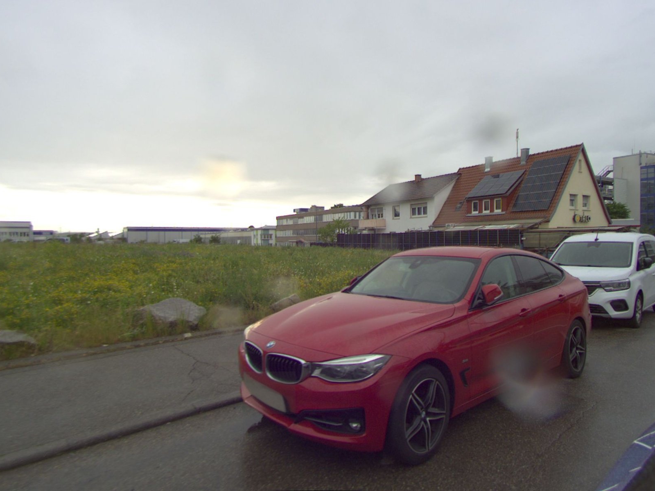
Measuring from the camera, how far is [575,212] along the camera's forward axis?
31.8 meters

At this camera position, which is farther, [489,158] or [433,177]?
[433,177]

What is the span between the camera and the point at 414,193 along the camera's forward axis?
142ft

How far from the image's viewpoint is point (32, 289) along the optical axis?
9.09m

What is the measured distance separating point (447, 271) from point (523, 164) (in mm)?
35390

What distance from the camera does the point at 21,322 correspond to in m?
5.80

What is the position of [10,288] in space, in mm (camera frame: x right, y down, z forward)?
(-6844, 897, 8666)

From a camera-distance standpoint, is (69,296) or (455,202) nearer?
(69,296)

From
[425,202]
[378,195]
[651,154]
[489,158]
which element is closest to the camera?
[489,158]

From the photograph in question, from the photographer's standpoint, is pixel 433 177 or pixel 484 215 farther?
pixel 433 177

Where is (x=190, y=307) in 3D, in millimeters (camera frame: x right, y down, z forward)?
(-2320, 1010, 6854)

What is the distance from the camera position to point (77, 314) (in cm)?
609

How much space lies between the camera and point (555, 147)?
3400cm

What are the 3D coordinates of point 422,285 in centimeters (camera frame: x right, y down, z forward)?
(122, 49, 524)

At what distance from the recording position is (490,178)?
123 ft

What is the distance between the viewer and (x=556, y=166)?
3268cm

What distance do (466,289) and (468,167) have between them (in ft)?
128

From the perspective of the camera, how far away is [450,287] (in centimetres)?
495

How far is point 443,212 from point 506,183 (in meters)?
6.67

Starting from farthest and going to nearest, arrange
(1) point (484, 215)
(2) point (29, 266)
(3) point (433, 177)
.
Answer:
(3) point (433, 177)
(1) point (484, 215)
(2) point (29, 266)

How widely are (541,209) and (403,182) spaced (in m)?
20.5

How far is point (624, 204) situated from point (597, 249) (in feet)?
240

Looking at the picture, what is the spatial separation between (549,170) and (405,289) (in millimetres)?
33000
